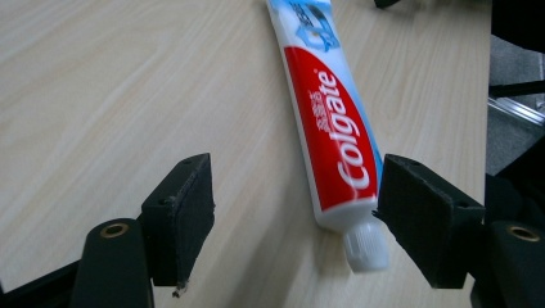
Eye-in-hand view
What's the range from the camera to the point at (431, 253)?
about 2.9 in
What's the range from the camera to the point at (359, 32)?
about 9.1 in
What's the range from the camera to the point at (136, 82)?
about 6.6 in
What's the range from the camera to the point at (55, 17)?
about 7.1 in
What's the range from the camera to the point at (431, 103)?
about 8.1 in
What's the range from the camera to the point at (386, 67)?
about 8.5 in
